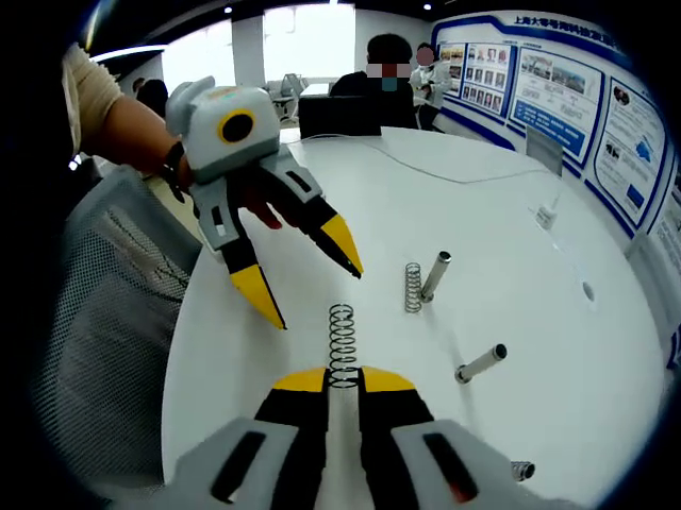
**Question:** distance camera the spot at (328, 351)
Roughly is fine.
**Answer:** Around 0.17m.

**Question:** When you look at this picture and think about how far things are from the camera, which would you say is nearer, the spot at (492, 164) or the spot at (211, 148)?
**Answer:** The spot at (211, 148).

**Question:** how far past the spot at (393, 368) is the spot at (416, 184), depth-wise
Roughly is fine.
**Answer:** Around 0.20m.

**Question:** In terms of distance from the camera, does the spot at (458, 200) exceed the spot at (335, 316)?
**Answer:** Yes.

